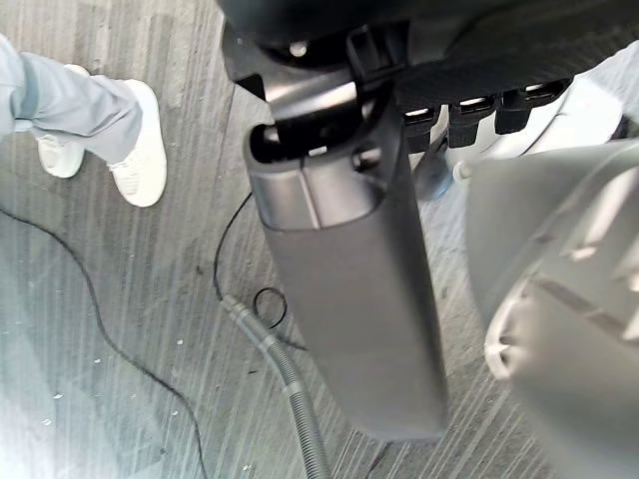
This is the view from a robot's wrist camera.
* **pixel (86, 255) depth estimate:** 75.7 centimeters
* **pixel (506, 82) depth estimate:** 6.3 centimeters
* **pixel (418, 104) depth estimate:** 6.8 centimeters
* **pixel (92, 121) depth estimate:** 54.6 centimeters
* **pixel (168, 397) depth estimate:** 82.0 centimeters
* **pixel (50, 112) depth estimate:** 46.1 centimeters
